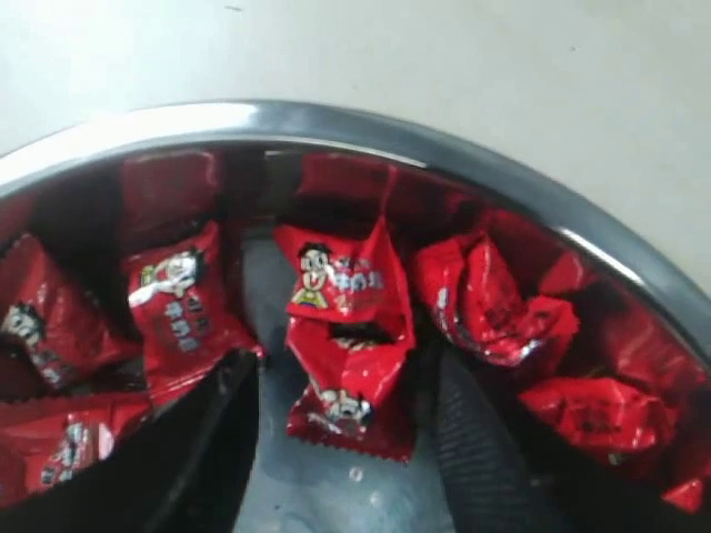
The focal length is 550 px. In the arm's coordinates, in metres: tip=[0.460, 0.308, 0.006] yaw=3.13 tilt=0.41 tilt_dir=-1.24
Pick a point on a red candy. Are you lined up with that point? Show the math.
Red candy: at (353, 383)
Spot straight below the gripper: (352, 388)
Error right in the image ≈ 0.001 m
Error up in the image ≈ 0.003 m
Image right, in the arm's axes = (cos(yaw), sin(yaw)) = (cos(3.13), sin(3.13)) = (-1.000, 0.012)
Image up, in the arm's axes = (-sin(yaw), cos(yaw)) = (-0.012, -1.000)
Move = error right × image right + error up × image up = 0.001 × (-1.000, 0.012) + 0.003 × (-0.012, -1.000) = (-0.001, -0.003) m
Target = tip + move = (0.460, 0.308) + (-0.001, -0.003) = (0.459, 0.305) m
Length of the move = √((-0.001)² + (-0.003)²) = 0.003 m
Lined up (within 0.02 m)? 0.003 < 0.02, so yes
